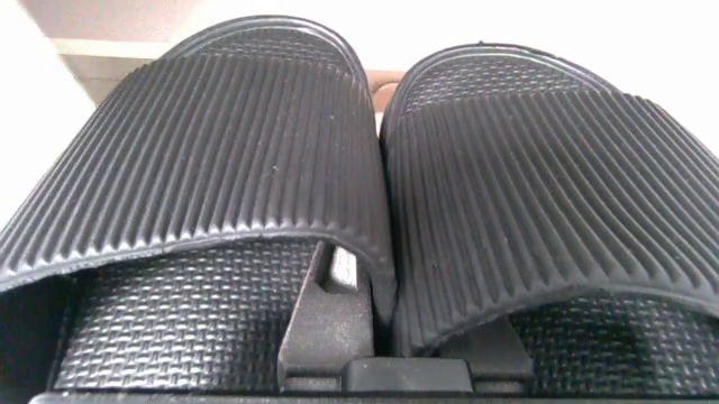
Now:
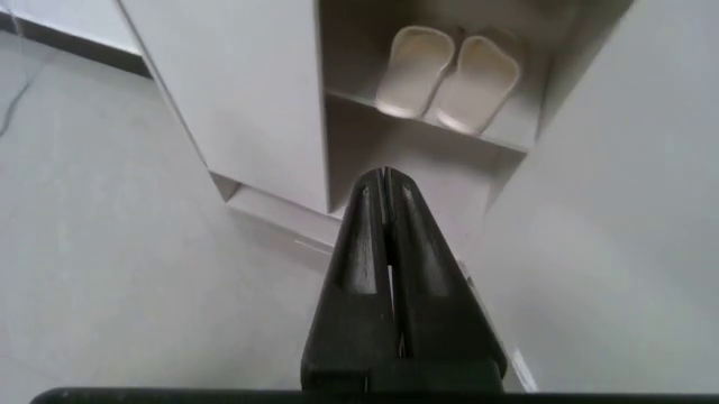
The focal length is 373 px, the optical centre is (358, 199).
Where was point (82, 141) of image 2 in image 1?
out of view
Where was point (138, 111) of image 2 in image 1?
out of view
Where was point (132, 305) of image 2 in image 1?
out of view
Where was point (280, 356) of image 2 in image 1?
out of view
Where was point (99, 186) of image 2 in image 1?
out of view
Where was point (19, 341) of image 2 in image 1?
out of view
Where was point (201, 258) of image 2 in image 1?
out of view
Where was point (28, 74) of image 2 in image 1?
out of view
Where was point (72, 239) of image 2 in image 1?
out of view
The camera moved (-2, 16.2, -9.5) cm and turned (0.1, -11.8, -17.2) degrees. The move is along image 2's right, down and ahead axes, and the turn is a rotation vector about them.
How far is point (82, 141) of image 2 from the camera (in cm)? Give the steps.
Match in image 1: out of view, so can't triangulate
Depth by eye ≈ 98.3 cm
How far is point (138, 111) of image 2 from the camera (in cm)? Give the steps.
Match in image 1: out of view, so can't triangulate
Depth by eye ≈ 103.0 cm
